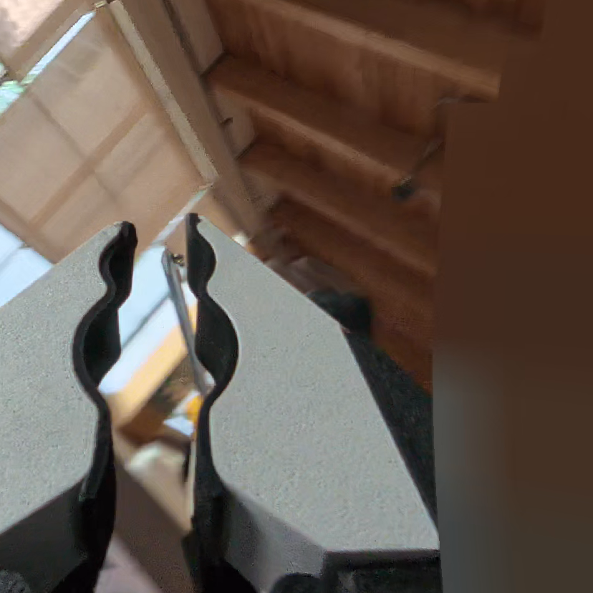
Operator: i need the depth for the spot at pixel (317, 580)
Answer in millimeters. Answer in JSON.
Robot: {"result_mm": 66}
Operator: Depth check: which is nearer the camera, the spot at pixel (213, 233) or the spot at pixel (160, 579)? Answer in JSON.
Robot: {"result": "spot at pixel (213, 233)"}
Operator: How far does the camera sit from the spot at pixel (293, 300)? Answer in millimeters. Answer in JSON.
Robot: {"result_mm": 106}
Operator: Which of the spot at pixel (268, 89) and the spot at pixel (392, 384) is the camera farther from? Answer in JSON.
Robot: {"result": "spot at pixel (268, 89)"}
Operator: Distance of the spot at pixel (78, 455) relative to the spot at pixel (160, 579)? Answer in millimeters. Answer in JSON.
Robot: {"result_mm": 386}
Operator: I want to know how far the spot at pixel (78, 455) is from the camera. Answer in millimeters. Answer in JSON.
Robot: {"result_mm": 71}
